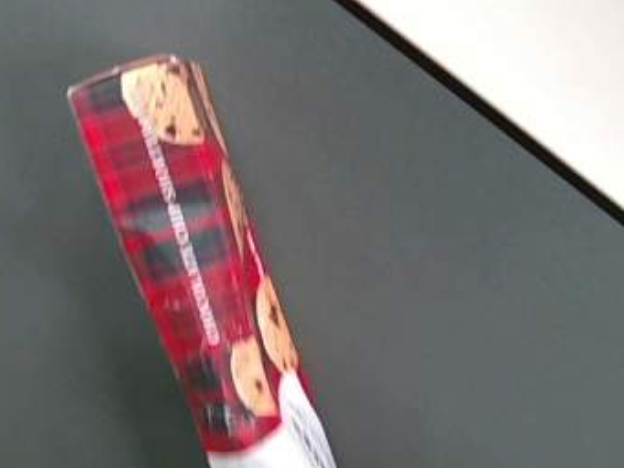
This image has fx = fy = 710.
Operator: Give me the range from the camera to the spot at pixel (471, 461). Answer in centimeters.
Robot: 36.1 cm
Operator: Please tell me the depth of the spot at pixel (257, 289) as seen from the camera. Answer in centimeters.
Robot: 31.2 cm
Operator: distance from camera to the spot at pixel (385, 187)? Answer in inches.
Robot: 13.3 in
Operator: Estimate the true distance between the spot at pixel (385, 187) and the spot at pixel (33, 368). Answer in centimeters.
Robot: 18.8 cm
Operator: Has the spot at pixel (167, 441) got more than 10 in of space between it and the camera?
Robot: yes
